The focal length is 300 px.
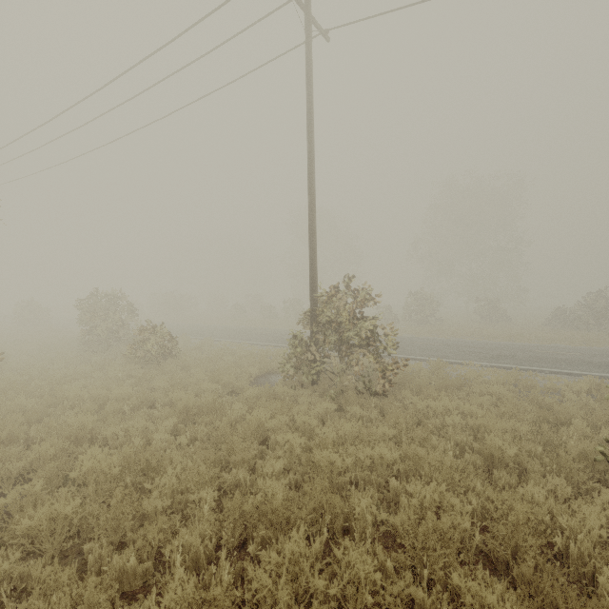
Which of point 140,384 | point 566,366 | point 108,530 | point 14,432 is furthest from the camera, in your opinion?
point 566,366

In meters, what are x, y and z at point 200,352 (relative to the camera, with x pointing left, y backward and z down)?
(5.19, -15.18, 2.40)

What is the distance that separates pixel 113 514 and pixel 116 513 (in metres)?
0.04

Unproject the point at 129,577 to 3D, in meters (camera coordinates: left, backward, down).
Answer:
(1.96, -3.41, 3.05)

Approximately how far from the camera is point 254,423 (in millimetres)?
6559

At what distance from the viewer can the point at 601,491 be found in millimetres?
4762

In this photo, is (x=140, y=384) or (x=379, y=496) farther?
(x=140, y=384)

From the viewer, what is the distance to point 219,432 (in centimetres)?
639

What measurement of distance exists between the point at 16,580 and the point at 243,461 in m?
2.99

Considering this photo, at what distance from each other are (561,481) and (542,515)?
2.93 ft

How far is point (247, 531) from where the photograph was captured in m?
3.99

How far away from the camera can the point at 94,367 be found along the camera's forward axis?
1192 cm

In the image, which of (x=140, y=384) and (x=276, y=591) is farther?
(x=140, y=384)

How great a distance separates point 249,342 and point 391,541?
15640 mm

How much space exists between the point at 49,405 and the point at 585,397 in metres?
15.0

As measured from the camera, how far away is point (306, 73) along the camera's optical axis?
9281 millimetres

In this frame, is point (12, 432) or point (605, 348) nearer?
point (12, 432)

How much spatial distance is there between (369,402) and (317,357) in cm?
207

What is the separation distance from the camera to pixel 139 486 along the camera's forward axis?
16.2ft

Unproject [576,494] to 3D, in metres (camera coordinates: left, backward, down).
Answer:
(-4.40, -4.93, 3.07)

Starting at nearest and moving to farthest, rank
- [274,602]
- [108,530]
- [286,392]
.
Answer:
[274,602] < [108,530] < [286,392]

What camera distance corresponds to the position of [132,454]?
5.27 meters
